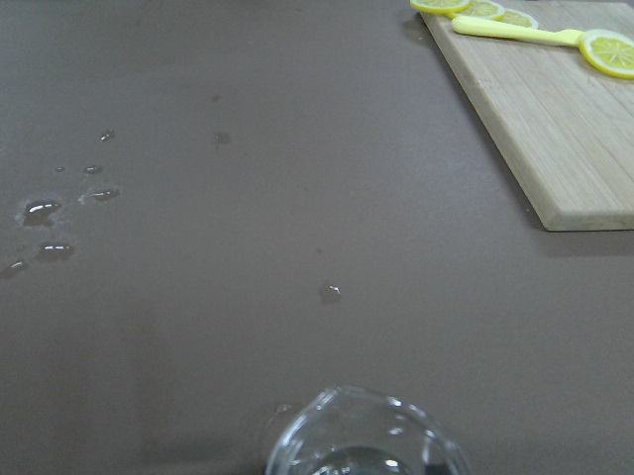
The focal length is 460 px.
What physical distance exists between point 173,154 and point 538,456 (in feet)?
0.86

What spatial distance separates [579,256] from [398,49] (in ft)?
0.85

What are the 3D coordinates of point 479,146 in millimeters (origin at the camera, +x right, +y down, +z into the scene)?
(118, -65, 333)

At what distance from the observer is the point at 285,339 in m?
0.22

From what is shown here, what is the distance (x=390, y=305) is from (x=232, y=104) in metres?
0.20

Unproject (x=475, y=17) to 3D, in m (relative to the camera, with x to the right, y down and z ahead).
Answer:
(0.145, -0.203, 0.423)

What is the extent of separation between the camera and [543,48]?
1.352ft

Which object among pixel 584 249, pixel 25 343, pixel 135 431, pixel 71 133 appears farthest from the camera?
pixel 71 133

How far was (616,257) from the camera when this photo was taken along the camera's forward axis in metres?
0.27

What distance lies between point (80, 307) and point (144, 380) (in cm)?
5.3

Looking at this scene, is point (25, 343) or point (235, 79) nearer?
point (25, 343)

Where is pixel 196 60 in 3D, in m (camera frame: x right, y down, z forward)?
(-0.104, -0.149, 0.390)

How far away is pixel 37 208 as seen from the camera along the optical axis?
0.26 metres

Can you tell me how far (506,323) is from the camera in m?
0.23

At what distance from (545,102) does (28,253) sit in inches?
14.19

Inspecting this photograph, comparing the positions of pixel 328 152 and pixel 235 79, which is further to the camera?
pixel 235 79

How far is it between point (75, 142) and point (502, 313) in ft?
0.93

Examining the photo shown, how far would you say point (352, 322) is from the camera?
0.740 feet

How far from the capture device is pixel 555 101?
35.1 cm

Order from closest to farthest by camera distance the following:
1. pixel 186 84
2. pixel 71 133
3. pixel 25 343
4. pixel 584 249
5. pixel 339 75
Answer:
pixel 25 343
pixel 584 249
pixel 71 133
pixel 186 84
pixel 339 75

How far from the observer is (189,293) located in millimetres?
230

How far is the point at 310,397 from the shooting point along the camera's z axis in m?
0.20

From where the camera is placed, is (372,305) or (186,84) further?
(186,84)
